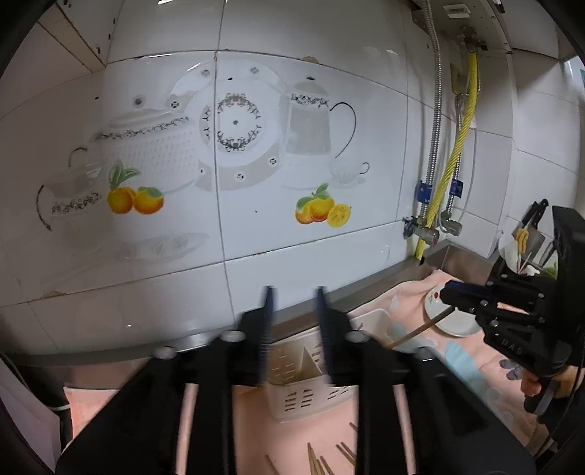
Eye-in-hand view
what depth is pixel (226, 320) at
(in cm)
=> ~30.5 cm
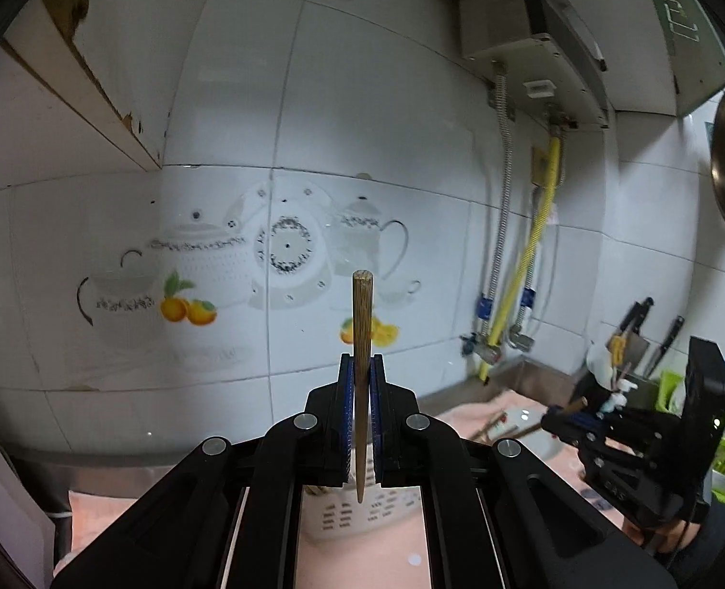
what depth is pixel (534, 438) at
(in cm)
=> ~51.7 cm
